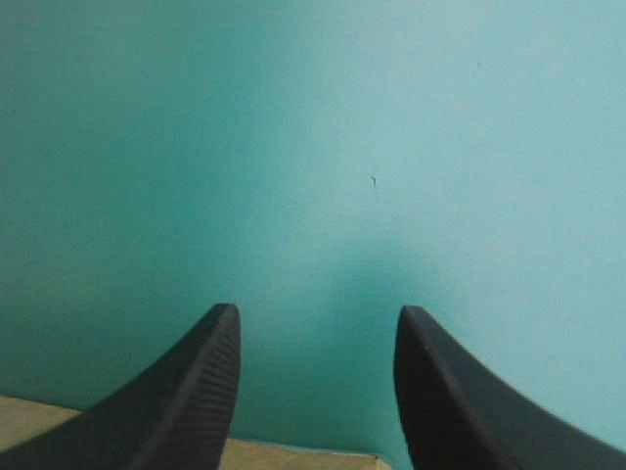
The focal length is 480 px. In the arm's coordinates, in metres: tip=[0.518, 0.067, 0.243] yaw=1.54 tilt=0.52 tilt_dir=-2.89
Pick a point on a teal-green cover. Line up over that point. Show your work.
Teal-green cover: pixel (392, 147)
Going straight down, the gripper lands at: (355, 307)
Error right in the image ≈ 0.021 m
Error up in the image ≈ 0.093 m
Image right, in the arm's axes = (cos(yaw), sin(yaw)) = (cos(1.54), sin(1.54)) = (0.031, 1.000)
Image up, in the arm's axes = (-sin(yaw), cos(yaw)) = (-1.000, 0.031)
Move = error right × image right + error up × image up = 0.021 × (0.031, 1.000) + 0.093 × (-1.000, 0.031) = (-0.092, 0.024) m
Goal = tip + move = (0.518, 0.067) + (-0.092, 0.024) = (0.426, 0.091) m
Length of the move = √((-0.092)² + 0.024²) = 0.095 m
Lined up to begin with (within 0.02 m)? 0.095 ≥ 0.02, so no
